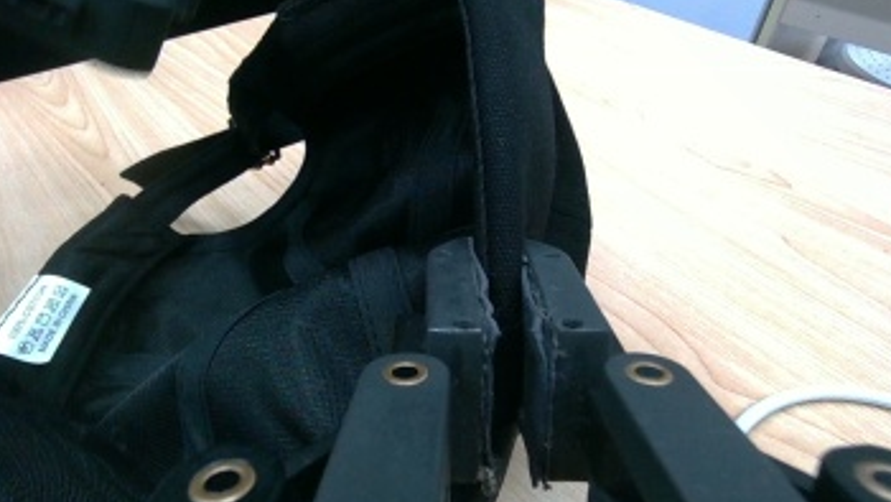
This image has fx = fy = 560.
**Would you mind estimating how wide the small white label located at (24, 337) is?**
2.1 cm.

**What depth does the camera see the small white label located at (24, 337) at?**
18.3 cm.

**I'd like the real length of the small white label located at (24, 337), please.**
3.1 cm.

